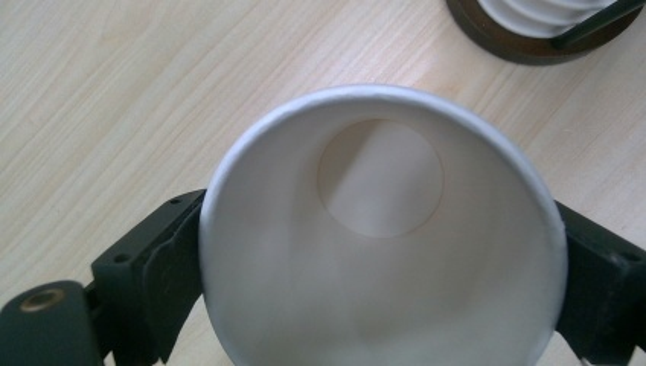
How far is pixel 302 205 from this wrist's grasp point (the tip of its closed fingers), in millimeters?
24

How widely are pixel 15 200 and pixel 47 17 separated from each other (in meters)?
0.108

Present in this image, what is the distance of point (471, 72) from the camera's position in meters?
0.181

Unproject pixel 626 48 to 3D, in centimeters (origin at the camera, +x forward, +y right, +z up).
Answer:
(17.8, 16.6, 7.3)

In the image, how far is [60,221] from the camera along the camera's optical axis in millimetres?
185

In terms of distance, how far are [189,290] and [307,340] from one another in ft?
0.119

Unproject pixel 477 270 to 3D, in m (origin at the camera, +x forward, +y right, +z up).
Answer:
(0.086, 0.041, -0.023)

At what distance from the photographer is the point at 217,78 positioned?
0.612 ft

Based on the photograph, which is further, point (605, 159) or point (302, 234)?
point (605, 159)

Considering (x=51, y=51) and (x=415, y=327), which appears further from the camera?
(x=51, y=51)

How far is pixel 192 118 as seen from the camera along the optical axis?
186mm

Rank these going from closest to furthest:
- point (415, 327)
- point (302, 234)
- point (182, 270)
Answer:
point (182, 270)
point (415, 327)
point (302, 234)

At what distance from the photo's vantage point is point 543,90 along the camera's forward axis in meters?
0.179

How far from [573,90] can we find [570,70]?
0.036ft

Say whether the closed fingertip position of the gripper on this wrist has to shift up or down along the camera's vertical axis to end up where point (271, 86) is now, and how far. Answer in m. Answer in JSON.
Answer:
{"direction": "up", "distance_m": 0.061}

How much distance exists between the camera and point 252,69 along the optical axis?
0.186 m

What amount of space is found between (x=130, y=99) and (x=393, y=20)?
0.513ft

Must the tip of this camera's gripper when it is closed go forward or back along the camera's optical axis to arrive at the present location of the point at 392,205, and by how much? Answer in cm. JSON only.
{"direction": "forward", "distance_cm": 3.2}

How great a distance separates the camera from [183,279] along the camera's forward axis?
0.071 meters

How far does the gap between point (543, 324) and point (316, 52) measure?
164 millimetres

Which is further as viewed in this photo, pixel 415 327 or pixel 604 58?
pixel 604 58

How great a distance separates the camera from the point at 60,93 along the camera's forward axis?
0.622 ft

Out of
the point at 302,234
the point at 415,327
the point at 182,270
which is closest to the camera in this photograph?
the point at 182,270

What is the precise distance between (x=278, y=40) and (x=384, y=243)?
12.7 centimetres

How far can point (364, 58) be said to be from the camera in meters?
0.184

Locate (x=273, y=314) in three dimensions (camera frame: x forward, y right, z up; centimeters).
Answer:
(9.0, -1.3, -3.6)

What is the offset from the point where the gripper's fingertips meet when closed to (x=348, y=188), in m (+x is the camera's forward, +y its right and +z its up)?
(0.039, 0.001, 0.004)
